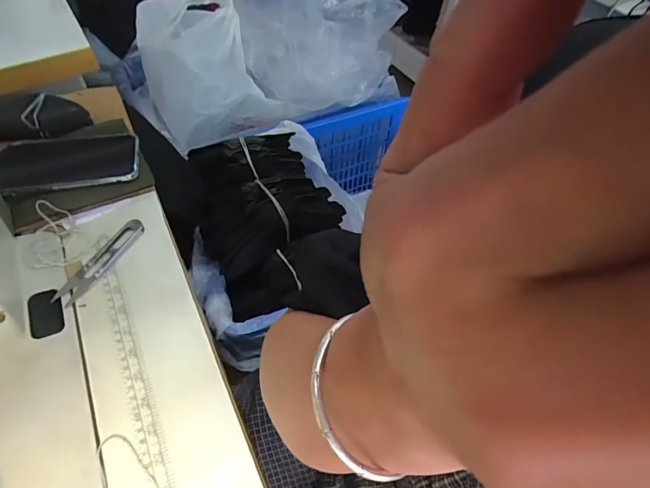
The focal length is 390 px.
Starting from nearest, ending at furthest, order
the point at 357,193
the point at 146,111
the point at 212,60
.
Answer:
1. the point at 212,60
2. the point at 146,111
3. the point at 357,193

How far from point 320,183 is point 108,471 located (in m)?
0.689

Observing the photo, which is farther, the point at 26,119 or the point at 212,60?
the point at 212,60

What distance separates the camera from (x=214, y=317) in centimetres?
58.7

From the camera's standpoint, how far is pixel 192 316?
39.9 centimetres

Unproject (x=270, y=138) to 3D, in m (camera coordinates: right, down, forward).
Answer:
(-0.102, -0.197, 0.728)

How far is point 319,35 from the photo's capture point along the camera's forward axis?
30.03 inches

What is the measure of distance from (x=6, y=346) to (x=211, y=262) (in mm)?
300

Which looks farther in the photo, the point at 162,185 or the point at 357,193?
the point at 357,193

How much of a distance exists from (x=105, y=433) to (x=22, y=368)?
0.337 feet

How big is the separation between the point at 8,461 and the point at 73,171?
0.348m

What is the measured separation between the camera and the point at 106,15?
1.085 meters

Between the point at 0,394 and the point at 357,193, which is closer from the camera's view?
the point at 0,394

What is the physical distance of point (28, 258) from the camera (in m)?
0.420

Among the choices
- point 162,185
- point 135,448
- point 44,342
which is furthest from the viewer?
point 162,185

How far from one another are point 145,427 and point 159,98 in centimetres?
74.2

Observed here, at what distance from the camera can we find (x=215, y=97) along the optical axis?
2.547 feet

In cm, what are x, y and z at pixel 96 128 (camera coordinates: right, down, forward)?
(-30.3, -15.3, 51.5)

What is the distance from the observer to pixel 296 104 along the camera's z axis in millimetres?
855

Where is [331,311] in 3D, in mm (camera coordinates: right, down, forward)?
(4, 44, 250)

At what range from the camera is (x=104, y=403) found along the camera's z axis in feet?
1.131

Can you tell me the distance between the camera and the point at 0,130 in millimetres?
512

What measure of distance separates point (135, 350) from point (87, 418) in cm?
6.6
